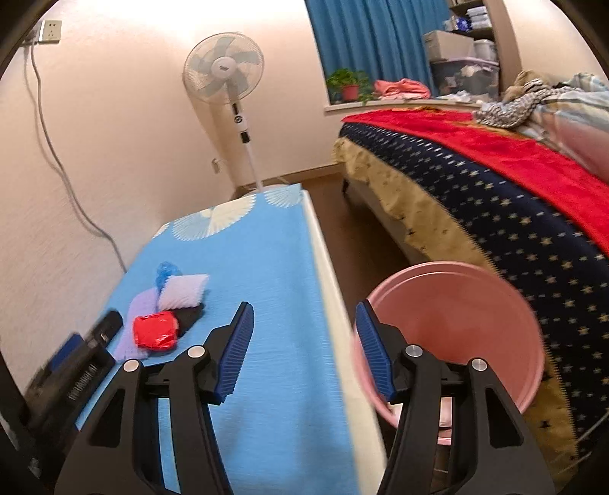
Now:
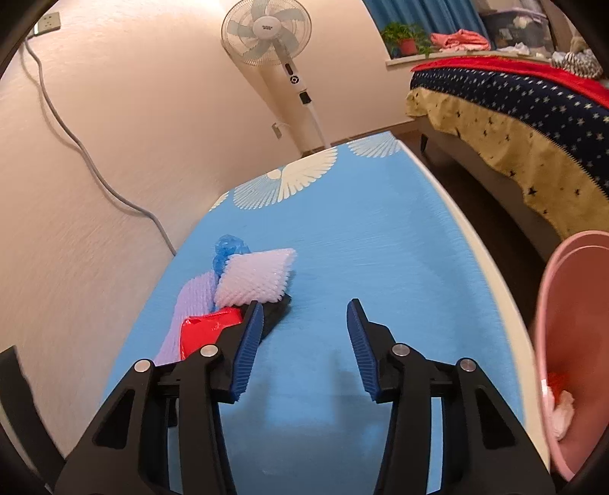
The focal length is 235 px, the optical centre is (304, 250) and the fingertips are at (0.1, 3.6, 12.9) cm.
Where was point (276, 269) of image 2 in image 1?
[196, 286]
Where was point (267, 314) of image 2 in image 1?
[190, 314]
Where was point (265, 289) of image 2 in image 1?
[189, 298]
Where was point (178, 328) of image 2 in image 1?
[131, 325]
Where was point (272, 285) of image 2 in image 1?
[193, 296]
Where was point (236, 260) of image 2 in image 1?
[172, 279]
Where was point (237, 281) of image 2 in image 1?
[172, 293]
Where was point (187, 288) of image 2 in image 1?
[137, 297]
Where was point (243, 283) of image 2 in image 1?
[176, 294]
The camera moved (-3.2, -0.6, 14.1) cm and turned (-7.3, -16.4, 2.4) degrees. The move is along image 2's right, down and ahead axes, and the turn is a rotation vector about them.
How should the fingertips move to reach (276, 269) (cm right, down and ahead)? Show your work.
In image 1: (196, 286)
Lens distortion: too large to triangulate
Depth ~ 21.3 cm
Right of the camera = (x - centre x) * depth / focal length = (276 - 304) * 21.3 / 235 = -2.5 cm
Down from the camera = (y - centre y) * depth / focal length = (269 - 250) * 21.3 / 235 = 1.7 cm
From the fingertips = (right, down, depth) - fingertips = (-2.5, 1.7, 21.3) - (0.1, 3.6, 12.9) = (-2.6, -1.9, 8.4) cm
Would the fingertips close on that exact spot? no
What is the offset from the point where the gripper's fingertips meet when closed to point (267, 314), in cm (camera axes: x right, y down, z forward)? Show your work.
In image 1: (190, 314)
Lens distortion: too large to triangulate
Depth ~ 20.6 cm
Right of the camera ~ -3.3 cm
Down from the camera ~ 5.8 cm
From the fingertips = (right, down, depth) - fingertips = (-3.3, 5.8, 20.6) - (0.1, 3.6, 12.9) = (-3.4, 2.2, 7.7) cm
Would the fingertips close on that exact spot? no
